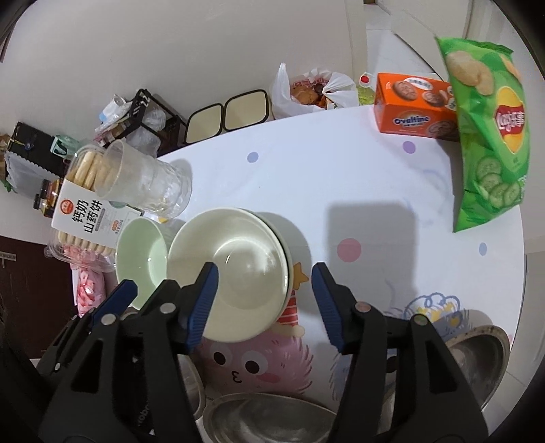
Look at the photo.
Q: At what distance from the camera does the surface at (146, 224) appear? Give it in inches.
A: approximately 9.1 in
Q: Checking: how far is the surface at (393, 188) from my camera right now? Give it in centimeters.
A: approximately 18.6 cm
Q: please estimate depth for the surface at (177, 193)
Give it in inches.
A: approximately 10.2 in
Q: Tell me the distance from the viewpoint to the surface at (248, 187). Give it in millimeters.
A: approximately 246 mm
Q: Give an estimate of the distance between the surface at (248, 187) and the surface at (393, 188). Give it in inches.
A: approximately 6.4 in
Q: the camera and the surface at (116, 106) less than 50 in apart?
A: yep
